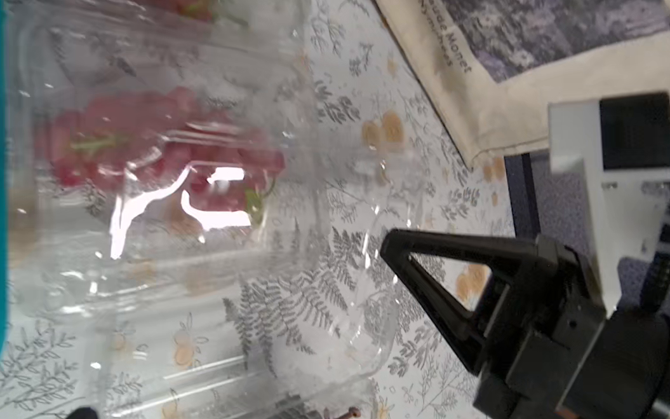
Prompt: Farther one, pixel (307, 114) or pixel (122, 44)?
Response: pixel (307, 114)

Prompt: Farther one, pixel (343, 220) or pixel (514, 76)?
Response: pixel (514, 76)

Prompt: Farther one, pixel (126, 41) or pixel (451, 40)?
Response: pixel (451, 40)

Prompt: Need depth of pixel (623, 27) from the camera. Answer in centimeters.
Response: about 38 cm

